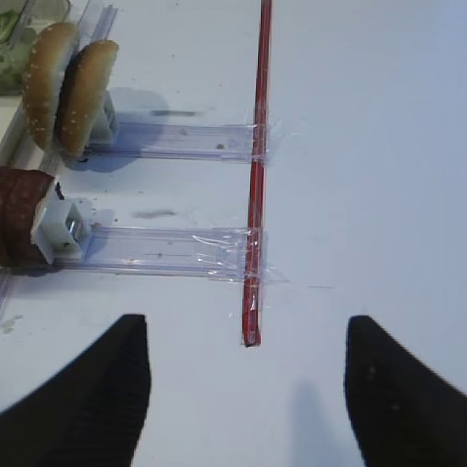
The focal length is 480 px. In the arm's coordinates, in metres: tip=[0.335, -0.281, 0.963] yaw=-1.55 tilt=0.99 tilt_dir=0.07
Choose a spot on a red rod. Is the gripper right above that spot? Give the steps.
Red rod: pixel (252, 305)
Where the gripper would land: (268, 463)
Error right in the image ≈ -0.008 m
Error up in the image ≈ 0.093 m
Image right, in the arm's axes = (cos(yaw), sin(yaw)) = (cos(-1.55), sin(-1.55)) = (0.021, -1.000)
Image up, in the arm's axes = (-sin(yaw), cos(yaw)) = (1.000, 0.021)
Move = error right × image right + error up × image up = -0.008 × (0.021, -1.000) + 0.093 × (1.000, 0.021) = (0.093, 0.010) m
Target = tip + move = (0.335, -0.281) + (0.093, 0.010) = (0.428, -0.271) m
Distance to move = √(0.093² + 0.010²) = 0.094 m
Lined up (within 0.02 m)? 0.094 ≥ 0.02, so no
